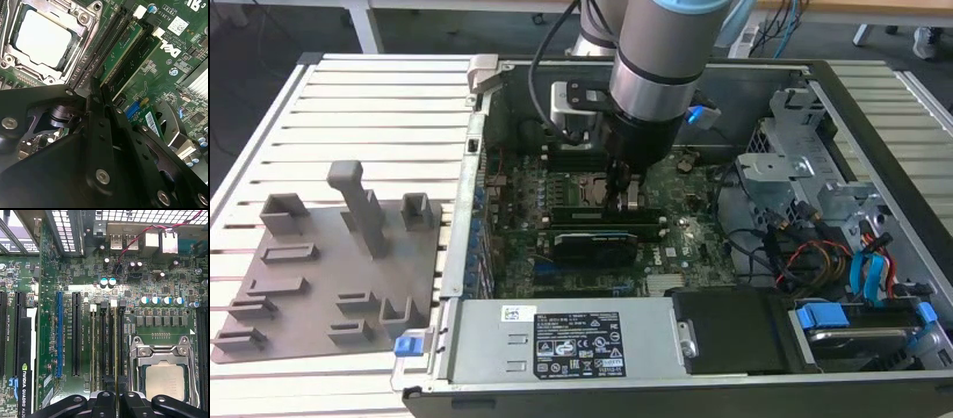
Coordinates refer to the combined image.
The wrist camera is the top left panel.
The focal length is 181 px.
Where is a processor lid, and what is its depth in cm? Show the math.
Pixel: (44, 37)
Edge pixels: (20, 28), (63, 53)
Apparent size = √((63 - 20)² + (53 - 28)²) = 50 px
True size ≈ 4.3 cm
Distance = focal length · true size / apparent size = 181 · 4.3 / 50 = 15.6 cm
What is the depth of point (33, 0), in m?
0.145
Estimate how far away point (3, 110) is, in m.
0.079
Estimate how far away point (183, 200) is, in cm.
8.3
